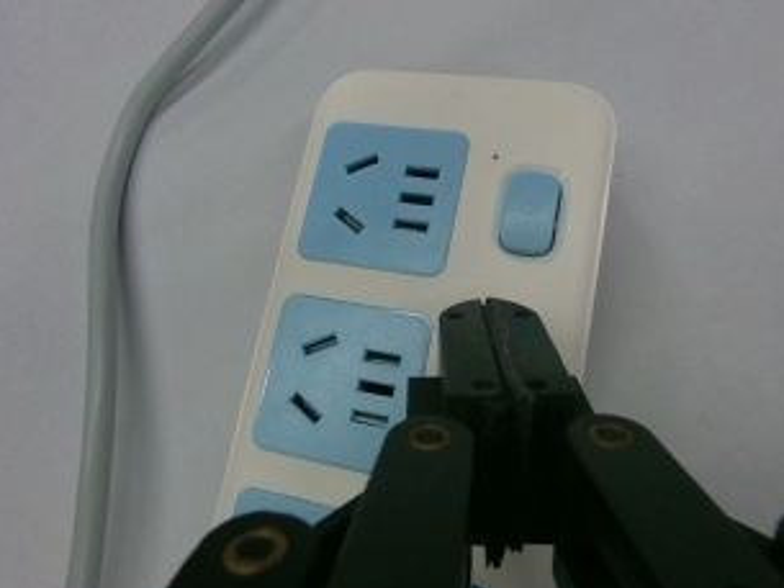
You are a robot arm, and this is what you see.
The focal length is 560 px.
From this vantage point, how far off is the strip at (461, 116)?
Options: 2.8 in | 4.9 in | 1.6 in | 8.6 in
4.9 in
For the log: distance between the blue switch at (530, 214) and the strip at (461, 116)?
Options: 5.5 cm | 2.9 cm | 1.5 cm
2.9 cm
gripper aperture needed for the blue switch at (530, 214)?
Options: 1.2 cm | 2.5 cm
1.2 cm
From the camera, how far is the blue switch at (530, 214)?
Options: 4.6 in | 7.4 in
4.6 in
